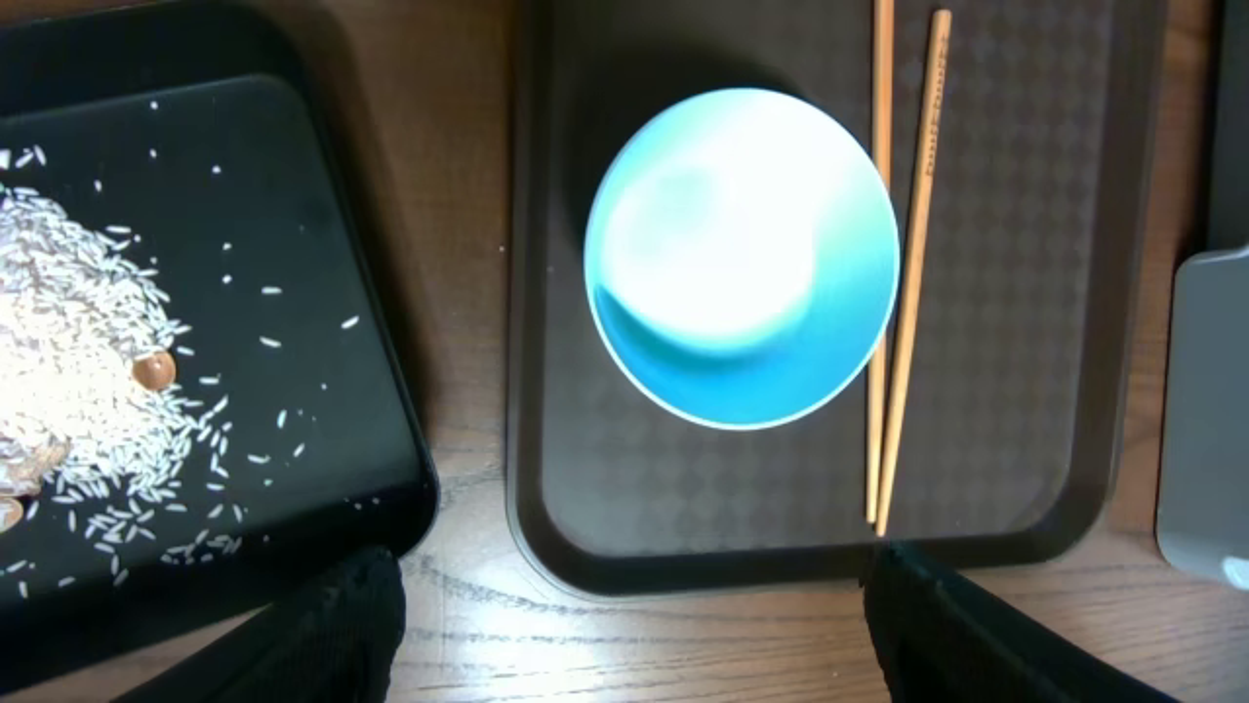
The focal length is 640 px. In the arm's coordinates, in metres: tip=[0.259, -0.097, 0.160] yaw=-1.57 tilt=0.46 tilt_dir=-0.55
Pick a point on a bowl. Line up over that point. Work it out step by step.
Bowl: at (742, 256)
Spot straight below the gripper: (523, 408)
Gap right in the picture ≈ 0.092 m
Gap up in the picture ≈ 0.063 m
Picture right, in the arm's axes = (cos(yaw), sin(yaw)) = (cos(-1.57), sin(-1.57)) = (0.001, -1.000)
Picture up, in the arm's axes = (-sin(yaw), cos(yaw)) = (1.000, 0.001)
Move = gap right * picture right + gap up * picture up = 0.092 * (0.001, -1.000) + 0.063 * (1.000, 0.001) = (0.063, -0.092) m
Target = tip + move = (0.259, -0.097) + (0.063, -0.092) = (0.322, -0.189) m
Length of the move = sqrt(0.063^2 + (-0.092)^2) = 0.112 m
Lined up before moving (within 0.02 m)? 0.112 >= 0.02, so no
